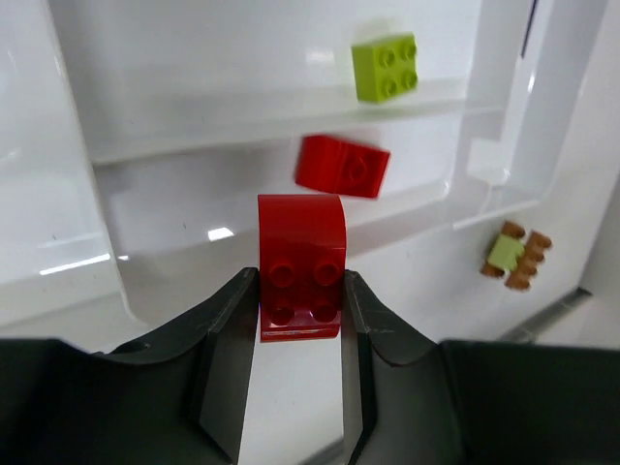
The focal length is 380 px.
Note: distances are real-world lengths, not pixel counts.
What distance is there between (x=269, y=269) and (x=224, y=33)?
4.72 inches

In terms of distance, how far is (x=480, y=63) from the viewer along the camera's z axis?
273 mm

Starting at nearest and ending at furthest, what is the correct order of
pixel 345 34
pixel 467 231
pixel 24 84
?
pixel 24 84 → pixel 345 34 → pixel 467 231

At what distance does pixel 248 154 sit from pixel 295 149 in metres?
0.030

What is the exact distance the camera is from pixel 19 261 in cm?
17.0

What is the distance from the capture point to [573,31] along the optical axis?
30.2 centimetres

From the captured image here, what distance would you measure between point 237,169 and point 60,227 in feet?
0.294

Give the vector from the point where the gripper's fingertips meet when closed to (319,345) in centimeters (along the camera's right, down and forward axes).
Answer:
(1.4, 7.3, 16.3)

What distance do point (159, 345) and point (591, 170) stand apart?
56.7 cm

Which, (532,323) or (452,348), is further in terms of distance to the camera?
(532,323)

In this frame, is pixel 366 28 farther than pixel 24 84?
Yes

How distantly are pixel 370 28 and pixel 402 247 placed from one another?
0.568ft

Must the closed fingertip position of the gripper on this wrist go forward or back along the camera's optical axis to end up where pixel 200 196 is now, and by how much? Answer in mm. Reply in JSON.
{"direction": "forward", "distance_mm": 54}

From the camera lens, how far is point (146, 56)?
16.5 centimetres

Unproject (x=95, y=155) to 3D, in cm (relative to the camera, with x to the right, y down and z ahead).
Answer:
(-9.2, -3.5, 16.2)

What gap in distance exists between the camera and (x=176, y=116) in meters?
0.181

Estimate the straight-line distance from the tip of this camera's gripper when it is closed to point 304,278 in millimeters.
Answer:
12

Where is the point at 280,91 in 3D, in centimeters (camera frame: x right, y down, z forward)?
(-1.6, -7.8, 20.5)

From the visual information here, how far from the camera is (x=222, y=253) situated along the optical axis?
0.225 meters

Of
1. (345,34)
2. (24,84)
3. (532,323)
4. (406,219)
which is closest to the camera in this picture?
(24,84)

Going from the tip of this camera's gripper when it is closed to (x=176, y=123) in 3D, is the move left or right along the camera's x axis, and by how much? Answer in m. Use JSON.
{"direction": "left", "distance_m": 0.058}

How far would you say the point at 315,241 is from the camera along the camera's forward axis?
135 millimetres

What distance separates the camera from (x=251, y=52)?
189 millimetres

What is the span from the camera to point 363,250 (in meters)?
0.250

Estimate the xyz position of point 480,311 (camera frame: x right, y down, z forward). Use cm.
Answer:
(20.6, 9.1, 45.6)

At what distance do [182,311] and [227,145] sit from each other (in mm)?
100

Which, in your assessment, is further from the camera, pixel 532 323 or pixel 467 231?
pixel 532 323
